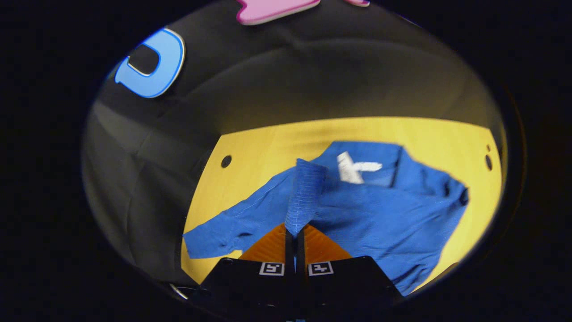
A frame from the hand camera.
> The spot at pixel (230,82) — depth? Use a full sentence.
The spot at pixel (230,82) is at a depth of 11.2 inches.
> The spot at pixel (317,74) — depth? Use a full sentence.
The spot at pixel (317,74) is at a depth of 9.7 inches.
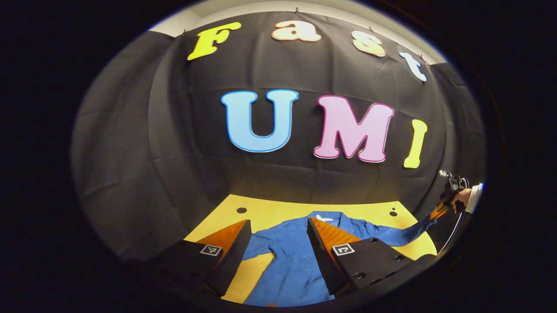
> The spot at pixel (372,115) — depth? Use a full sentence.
The spot at pixel (372,115) is at a depth of 18.8 inches.
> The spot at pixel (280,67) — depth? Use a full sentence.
The spot at pixel (280,67) is at a depth of 18.5 inches.
